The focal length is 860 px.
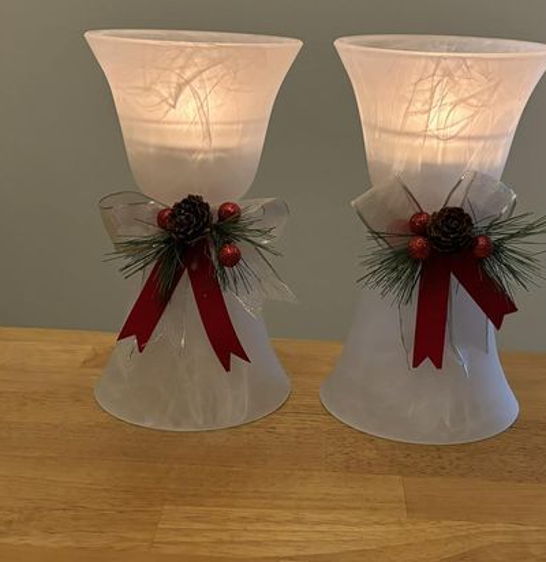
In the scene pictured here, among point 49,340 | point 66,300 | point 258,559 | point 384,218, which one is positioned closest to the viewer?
point 258,559

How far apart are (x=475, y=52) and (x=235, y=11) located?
32 centimetres

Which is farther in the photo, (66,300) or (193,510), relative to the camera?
(66,300)

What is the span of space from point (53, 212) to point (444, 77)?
55cm

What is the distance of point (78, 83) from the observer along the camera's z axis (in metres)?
0.91

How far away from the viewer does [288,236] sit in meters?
0.96

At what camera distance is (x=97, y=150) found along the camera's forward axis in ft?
3.07

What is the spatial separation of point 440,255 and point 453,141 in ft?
0.26

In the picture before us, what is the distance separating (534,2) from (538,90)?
0.30 ft

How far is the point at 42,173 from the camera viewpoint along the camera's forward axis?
37.5 inches

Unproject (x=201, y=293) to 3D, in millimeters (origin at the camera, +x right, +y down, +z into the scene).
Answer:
(-50, 9, 609)

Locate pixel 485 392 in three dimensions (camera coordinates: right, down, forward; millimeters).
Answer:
(158, 83, 638)

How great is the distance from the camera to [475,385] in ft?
2.08

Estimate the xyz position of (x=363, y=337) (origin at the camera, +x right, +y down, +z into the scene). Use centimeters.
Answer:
(7, 4, 65)

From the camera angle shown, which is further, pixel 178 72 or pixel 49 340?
pixel 49 340

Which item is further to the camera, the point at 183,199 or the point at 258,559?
the point at 183,199

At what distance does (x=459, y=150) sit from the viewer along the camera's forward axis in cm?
58

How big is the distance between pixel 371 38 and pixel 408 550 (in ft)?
1.17

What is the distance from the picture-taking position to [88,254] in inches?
38.9

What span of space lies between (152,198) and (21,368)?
211 mm

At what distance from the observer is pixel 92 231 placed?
3.21 ft

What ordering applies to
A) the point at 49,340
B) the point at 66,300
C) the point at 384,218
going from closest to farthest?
the point at 384,218
the point at 49,340
the point at 66,300

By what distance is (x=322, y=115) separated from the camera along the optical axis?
2.96 ft
